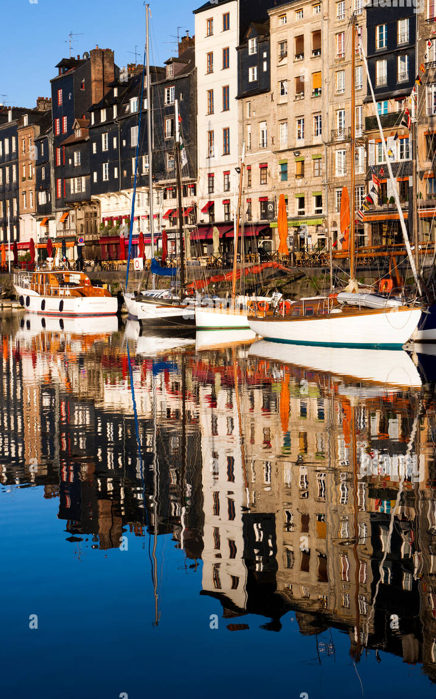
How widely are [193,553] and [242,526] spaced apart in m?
1.02

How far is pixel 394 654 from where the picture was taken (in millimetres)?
7318

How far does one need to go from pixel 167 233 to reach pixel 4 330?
82.8 ft

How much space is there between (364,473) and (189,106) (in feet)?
203

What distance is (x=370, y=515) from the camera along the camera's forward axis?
1094 cm

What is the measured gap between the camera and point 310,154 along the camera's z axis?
196ft

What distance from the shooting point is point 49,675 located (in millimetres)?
7087

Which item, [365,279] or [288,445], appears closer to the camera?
[288,445]

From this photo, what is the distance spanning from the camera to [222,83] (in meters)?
68.4

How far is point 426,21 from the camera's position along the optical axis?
5062cm

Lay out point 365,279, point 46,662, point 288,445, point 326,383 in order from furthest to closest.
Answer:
point 365,279 → point 326,383 → point 288,445 → point 46,662

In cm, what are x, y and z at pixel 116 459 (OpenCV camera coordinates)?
(-164, 179, 1484)

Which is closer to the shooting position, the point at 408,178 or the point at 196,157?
the point at 408,178

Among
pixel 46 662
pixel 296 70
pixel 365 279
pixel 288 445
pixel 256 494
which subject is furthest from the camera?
pixel 296 70

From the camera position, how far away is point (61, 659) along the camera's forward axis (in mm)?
7349

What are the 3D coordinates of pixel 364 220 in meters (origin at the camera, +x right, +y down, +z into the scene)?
(8.52, -7.51, 52.88)

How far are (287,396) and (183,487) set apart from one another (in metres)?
9.41

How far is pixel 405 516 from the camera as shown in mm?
10933

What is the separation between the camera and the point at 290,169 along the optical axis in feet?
202

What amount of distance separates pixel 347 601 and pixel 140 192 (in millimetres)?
72488

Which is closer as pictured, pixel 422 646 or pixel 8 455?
pixel 422 646

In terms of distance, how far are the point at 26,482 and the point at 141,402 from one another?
789 cm

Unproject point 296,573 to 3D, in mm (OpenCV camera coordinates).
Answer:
(772, 2215, 9032)
